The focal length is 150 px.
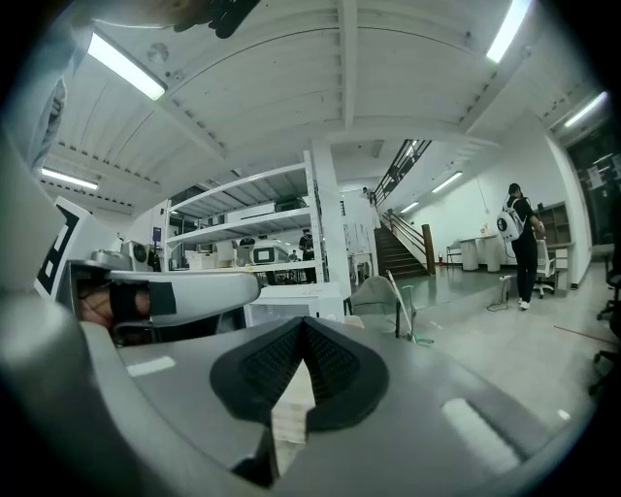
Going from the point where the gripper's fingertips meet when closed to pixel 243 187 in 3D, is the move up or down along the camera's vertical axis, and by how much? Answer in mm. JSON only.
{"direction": "up", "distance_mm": 666}

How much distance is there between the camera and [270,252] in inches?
51.87

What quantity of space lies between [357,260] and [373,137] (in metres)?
2.54

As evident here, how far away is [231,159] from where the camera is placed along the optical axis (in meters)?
1.92

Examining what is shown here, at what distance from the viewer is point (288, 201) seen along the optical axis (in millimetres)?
1343

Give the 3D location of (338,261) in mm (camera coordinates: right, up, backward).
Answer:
(296, -144, -1457)

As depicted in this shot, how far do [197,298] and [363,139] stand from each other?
236.7 cm

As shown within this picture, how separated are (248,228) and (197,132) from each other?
150.4 centimetres

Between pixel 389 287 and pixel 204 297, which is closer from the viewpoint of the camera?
pixel 204 297

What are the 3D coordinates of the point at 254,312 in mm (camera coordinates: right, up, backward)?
(-266, -320, -668)

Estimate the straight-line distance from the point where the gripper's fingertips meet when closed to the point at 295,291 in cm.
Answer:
55.5

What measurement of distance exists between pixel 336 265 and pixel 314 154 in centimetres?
132.9

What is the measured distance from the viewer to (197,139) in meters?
1.36

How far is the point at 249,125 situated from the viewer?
155.7cm

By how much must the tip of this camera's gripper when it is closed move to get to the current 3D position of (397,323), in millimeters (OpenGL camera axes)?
(701, -546, -869)

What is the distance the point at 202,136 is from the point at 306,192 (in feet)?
5.30

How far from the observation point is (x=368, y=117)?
1530mm

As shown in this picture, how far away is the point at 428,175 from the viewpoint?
297.4 centimetres

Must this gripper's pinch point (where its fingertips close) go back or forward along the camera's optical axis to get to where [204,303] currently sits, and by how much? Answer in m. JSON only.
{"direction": "back", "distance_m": 0.030}

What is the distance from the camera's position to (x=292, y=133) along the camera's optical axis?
172.0 centimetres

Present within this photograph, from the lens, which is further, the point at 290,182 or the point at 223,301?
the point at 290,182

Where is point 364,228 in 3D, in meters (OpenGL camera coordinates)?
(1.370, 0.460, -3.473)

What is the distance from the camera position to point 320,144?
161.3 cm

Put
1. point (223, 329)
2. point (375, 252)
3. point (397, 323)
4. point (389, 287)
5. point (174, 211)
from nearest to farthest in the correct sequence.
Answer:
1. point (223, 329)
2. point (397, 323)
3. point (389, 287)
4. point (174, 211)
5. point (375, 252)

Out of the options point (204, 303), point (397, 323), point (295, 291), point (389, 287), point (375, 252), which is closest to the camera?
point (204, 303)

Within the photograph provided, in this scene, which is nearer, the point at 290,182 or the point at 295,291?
the point at 295,291

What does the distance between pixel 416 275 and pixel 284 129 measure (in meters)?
3.96
